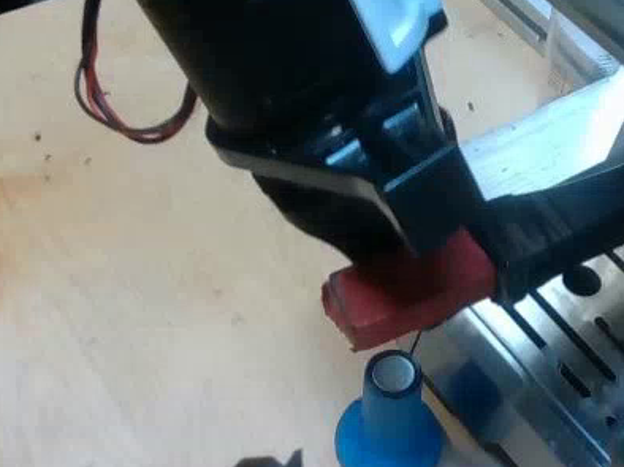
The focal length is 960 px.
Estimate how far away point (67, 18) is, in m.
0.631
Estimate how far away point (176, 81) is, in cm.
60.6
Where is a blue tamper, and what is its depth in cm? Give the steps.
Pixel: (387, 439)
Edges: (351, 404), (441, 447)
Size in pixels = sqrt((441 - 351)^2 + (447 - 404)^2) = 100 px
Actual size: about 4.7 cm
Distance from the camera = focal length * actual size / size in pixels = 960 * 4.7 / 100 = 45.1 cm
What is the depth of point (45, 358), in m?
0.480
